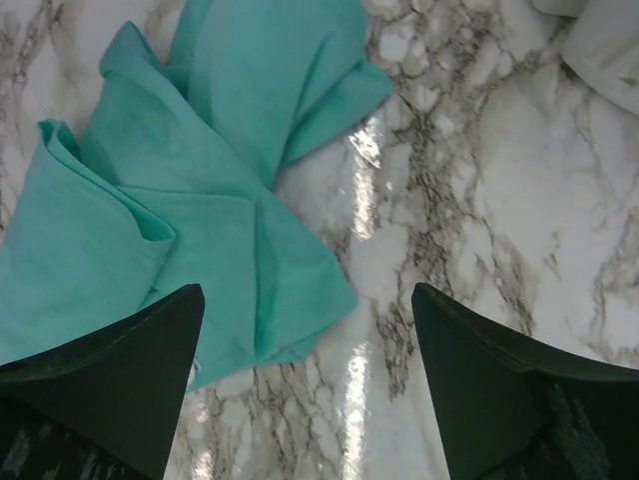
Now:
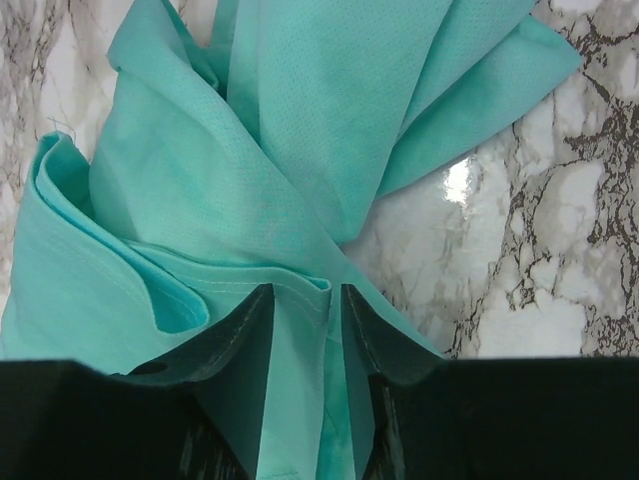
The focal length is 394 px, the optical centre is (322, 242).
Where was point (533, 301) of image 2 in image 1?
[379, 226]
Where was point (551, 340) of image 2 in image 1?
[390, 249]
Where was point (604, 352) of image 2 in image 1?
[419, 253]
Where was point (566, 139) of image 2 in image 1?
[392, 131]
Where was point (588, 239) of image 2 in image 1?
[406, 187]
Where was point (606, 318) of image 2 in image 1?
[419, 233]
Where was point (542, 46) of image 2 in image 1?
[371, 77]
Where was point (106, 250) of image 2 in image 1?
[104, 193]
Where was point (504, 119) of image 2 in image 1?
[354, 116]
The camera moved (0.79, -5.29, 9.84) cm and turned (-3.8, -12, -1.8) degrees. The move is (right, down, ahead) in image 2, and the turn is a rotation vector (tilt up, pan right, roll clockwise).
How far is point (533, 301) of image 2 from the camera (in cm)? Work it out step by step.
Same point in image 1: (379, 226)
Lens distortion: small
With the camera's turn undone = (379, 226) rotated by (3.8, 12, 1.8) degrees = (469, 201)
Shift in y = 201 - 301 = -100 px
Pixels from centre = 201 - 242 = -41 px
Depth = (focal length · move down - pixels from centre · move ahead) / shift = (394 · (-5.29) - (-41) · 9.84) / (-100) = (-2084.26 - (-403.44)) / (-100) = -1680.82 / (-100) = 16.8 cm
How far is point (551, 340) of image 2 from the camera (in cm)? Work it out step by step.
Same point in image 1: (390, 249)
Lens distortion: small
With the camera's turn undone = (390, 249) rotated by (3.8, 12, 1.8) degrees = (480, 226)
Shift in y = 226 - 340 = -114 px
Pixels from centre = 226 - 242 = -16 px
Depth = (focal length · move down - pixels from centre · move ahead) / shift = (394 · (-5.29) - (-16) · 9.84) / (-114) = (-2084.26 - (-157.44)) / (-114) = -1926.82 / (-114) = 16.9 cm
